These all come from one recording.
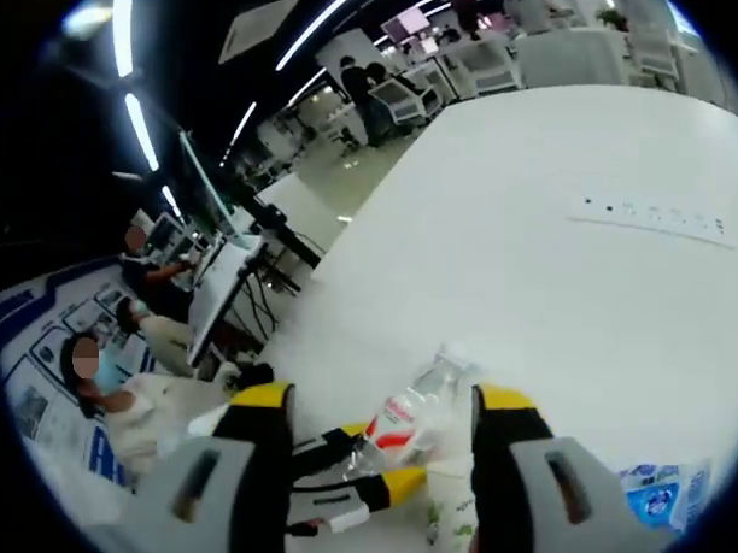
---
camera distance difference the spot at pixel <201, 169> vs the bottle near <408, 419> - 13.6 centimeters.
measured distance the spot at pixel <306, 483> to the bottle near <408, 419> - 19.8 centimeters.
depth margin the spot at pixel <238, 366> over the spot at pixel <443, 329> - 65.6 centimeters.
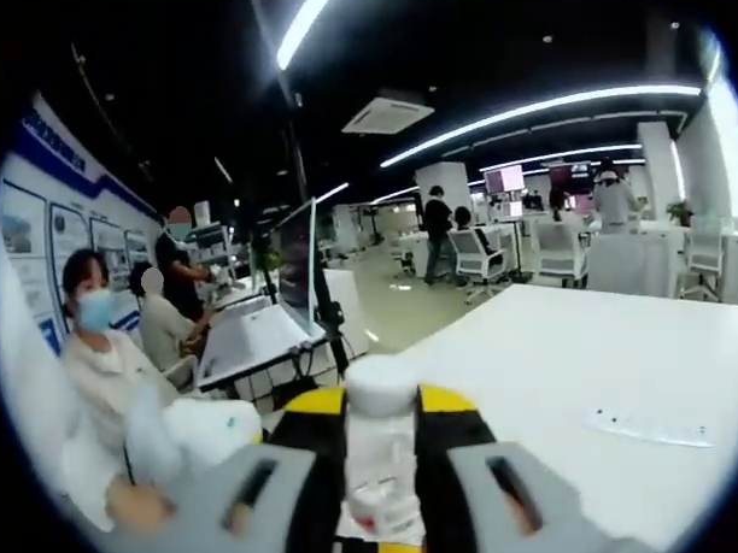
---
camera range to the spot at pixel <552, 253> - 188.2 centimeters.
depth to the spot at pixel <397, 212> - 532.2 centimeters.
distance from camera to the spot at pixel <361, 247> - 543.7 centimeters.
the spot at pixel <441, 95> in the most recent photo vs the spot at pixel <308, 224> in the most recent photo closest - The spot at pixel <308, 224> in the most recent photo.
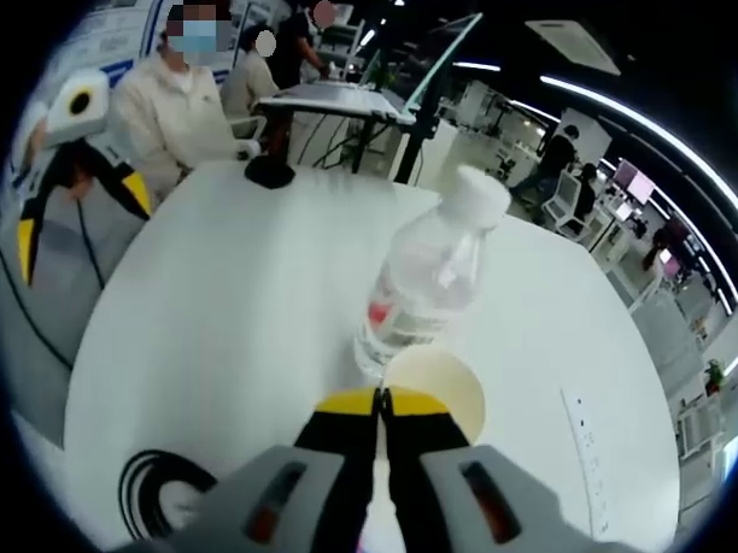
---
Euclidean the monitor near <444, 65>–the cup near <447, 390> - 45.6 centimeters.
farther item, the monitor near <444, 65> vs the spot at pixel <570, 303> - The spot at pixel <570, 303>.
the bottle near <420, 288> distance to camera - 13.3 centimeters.
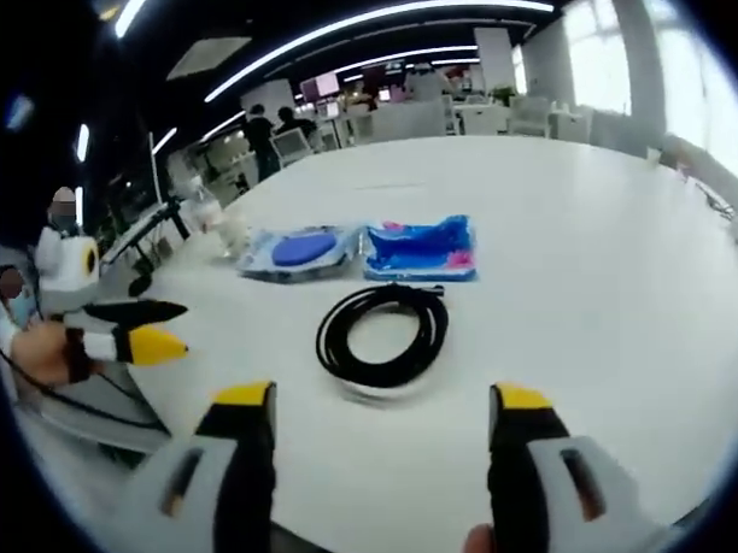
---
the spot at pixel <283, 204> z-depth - 62.2 centimeters.
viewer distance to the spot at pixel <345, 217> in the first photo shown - 260.8 centimeters.
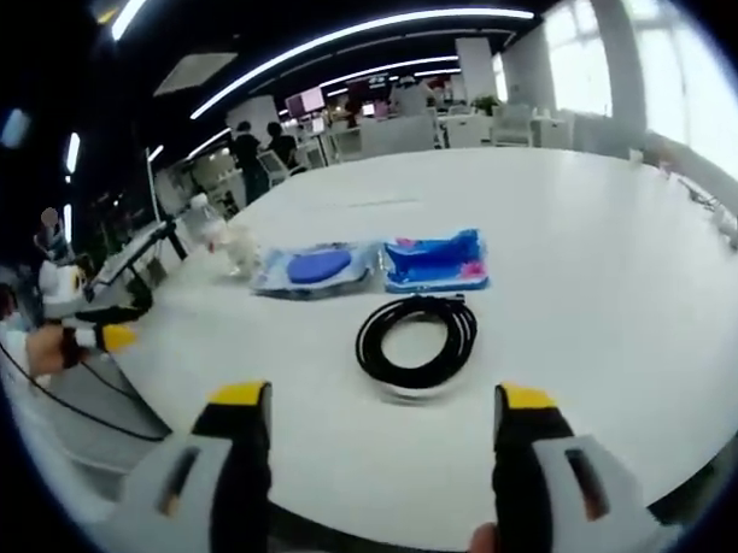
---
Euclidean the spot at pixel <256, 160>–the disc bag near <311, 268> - 348.6 centimeters.
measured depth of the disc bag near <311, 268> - 38.3 centimeters.
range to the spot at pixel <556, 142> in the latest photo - 204.1 centimeters.
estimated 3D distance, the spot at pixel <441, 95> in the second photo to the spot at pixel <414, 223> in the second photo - 294.9 centimeters.
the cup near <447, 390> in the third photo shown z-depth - 13.7 centimeters.
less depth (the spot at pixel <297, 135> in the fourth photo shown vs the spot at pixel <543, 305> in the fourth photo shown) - The spot at pixel <543, 305> in the fourth photo shown.
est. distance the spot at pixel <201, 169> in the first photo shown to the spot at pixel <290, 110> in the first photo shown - 514.9 centimeters.
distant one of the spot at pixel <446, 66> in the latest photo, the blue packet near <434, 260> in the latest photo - The spot at pixel <446, 66> in the latest photo.
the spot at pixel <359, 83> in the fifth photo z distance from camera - 266.4 centimeters.
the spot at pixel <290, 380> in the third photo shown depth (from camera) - 18.9 centimeters.
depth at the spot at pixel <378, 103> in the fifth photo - 281.6 centimeters.
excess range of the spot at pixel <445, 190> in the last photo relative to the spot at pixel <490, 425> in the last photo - 39.5 centimeters.
